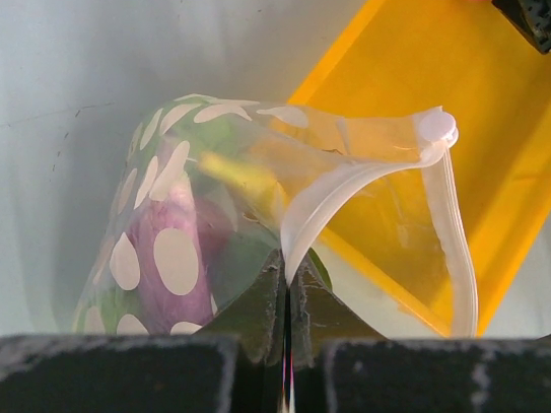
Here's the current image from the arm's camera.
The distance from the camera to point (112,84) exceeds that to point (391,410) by 32.1 centimetres.
